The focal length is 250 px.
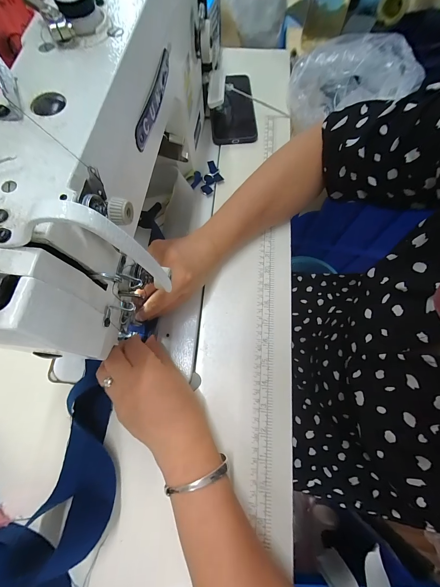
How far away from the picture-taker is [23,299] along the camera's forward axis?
0.11 m

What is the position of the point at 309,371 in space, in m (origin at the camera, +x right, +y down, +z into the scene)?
(0.172, 0.150, 0.473)

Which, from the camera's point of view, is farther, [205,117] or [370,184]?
[205,117]

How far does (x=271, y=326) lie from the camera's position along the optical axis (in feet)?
1.06

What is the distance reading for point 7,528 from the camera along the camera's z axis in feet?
0.81

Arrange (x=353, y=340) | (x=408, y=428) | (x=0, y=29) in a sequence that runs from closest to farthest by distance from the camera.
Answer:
(x=408, y=428) < (x=353, y=340) < (x=0, y=29)

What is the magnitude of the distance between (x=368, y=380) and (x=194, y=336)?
0.694 ft

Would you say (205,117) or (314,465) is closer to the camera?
(314,465)

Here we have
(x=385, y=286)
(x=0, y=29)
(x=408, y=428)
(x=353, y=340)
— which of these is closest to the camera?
(x=408, y=428)

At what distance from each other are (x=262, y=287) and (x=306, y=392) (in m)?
0.25

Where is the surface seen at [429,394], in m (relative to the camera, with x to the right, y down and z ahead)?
(0.187, 0.090, 0.219)

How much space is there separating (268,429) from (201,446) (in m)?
0.09

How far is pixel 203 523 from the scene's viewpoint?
20.3cm

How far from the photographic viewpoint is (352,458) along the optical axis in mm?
384

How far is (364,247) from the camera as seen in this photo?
0.75 metres

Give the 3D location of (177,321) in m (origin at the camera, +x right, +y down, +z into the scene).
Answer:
(-0.056, 0.036, 0.322)

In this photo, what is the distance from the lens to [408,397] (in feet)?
0.77

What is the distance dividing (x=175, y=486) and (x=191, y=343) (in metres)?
0.15

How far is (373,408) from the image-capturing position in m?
0.26

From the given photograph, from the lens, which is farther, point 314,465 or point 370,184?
point 314,465

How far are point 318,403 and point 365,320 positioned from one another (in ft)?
0.72

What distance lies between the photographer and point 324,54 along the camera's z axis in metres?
0.42

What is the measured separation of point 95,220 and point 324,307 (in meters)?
0.47
